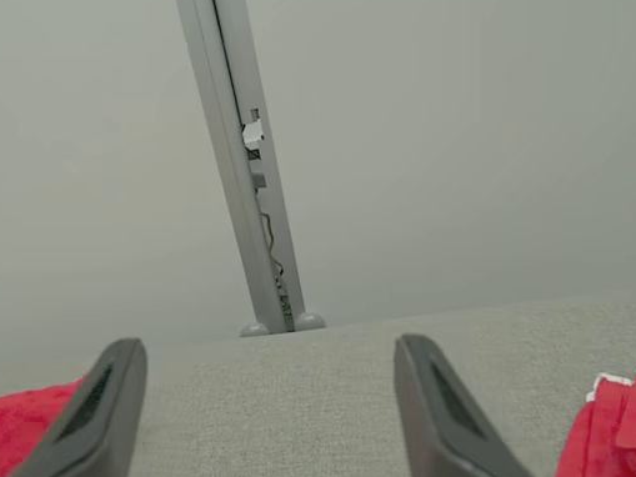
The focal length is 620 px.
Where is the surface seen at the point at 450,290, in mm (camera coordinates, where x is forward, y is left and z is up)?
(768, -160, -63)

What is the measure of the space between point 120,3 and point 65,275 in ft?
1.106

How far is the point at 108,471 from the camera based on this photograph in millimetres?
81

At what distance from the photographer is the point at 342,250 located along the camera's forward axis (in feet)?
2.471

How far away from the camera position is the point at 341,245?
2.467ft

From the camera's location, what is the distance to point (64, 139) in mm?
697

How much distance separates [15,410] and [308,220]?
467 mm

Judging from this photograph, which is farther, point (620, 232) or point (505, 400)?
point (620, 232)

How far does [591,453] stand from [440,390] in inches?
9.16

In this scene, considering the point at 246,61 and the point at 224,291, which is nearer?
the point at 246,61

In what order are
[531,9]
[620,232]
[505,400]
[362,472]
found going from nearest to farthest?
[362,472], [505,400], [531,9], [620,232]

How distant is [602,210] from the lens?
0.718 metres

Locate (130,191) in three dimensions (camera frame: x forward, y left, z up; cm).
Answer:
(71.9, 22.4, 5.6)

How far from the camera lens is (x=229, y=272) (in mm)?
757

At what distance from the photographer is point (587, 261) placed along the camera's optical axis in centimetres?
74.4

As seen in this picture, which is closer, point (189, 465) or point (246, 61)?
point (189, 465)

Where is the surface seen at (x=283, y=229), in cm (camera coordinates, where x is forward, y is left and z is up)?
(74.6, 4.3, 1.1)

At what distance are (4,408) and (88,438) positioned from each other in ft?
0.912

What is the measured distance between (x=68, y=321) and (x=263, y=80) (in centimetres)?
40.1

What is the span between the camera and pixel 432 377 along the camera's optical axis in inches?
3.75

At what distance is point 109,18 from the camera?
25.71 inches

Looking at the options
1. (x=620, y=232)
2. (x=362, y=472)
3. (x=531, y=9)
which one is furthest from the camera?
(x=620, y=232)

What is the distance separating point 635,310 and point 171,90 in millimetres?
499
